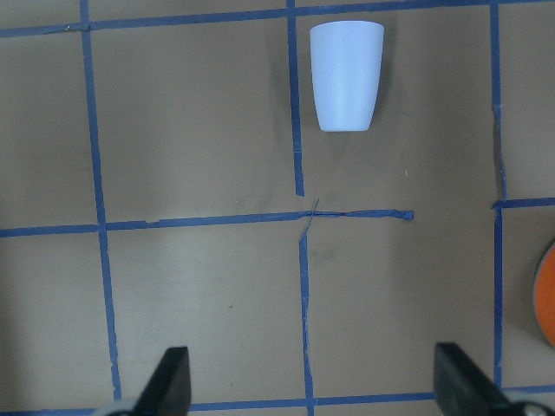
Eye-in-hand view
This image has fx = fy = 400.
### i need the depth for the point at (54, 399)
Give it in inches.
20 in

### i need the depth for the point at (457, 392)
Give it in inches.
5 in

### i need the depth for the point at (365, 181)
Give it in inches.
19 in

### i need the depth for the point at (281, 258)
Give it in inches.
19 in

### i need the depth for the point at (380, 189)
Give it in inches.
19 in

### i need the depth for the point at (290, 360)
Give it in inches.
20 in

